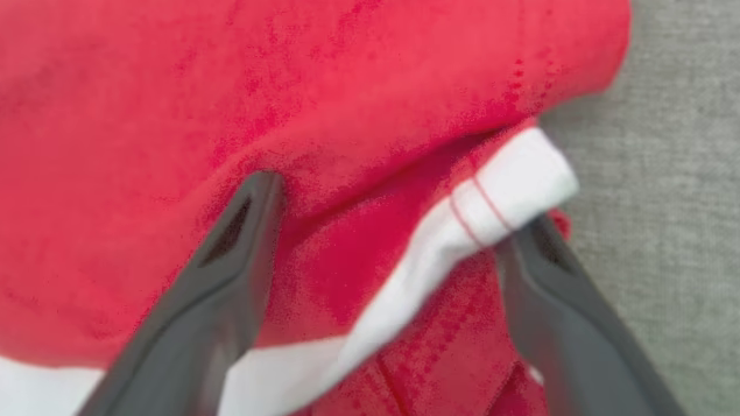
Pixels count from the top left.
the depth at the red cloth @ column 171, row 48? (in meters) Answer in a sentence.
By my estimate, the red cloth @ column 171, row 48 is 0.125 metres from the camera.
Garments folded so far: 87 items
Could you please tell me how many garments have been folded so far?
87 items
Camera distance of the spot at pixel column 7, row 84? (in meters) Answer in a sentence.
The spot at pixel column 7, row 84 sits 0.131 metres from the camera.
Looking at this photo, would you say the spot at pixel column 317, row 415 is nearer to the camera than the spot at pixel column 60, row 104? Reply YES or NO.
YES
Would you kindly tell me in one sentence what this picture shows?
It shows a close-up of a gripper's two dark fingers at a folded red cloth with white trim, on a grey textured surface.
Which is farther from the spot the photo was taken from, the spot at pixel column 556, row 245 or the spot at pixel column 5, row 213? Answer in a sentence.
Between the spot at pixel column 556, row 245 and the spot at pixel column 5, row 213, the greater distance from the camera belongs to the spot at pixel column 5, row 213.
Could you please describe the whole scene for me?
A red cloth with white edging lies in loose folds on a grey, woven-looking surface. Two dark grey gripper fingers reach in from the bottom of the view, with a white part of the cloth near the tip of the right one.
